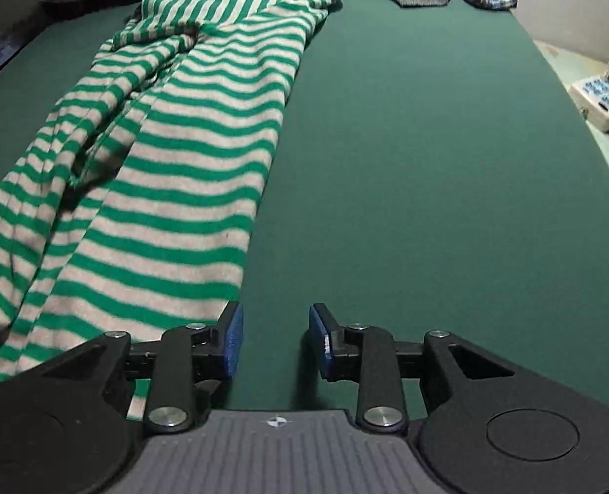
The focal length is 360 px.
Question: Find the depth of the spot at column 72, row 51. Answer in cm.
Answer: 37 cm

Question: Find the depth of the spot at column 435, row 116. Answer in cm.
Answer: 25 cm

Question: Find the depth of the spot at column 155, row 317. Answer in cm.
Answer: 17 cm

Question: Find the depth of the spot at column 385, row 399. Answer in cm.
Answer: 6 cm

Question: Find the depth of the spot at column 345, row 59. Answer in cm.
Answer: 30 cm

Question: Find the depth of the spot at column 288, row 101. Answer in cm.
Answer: 26 cm

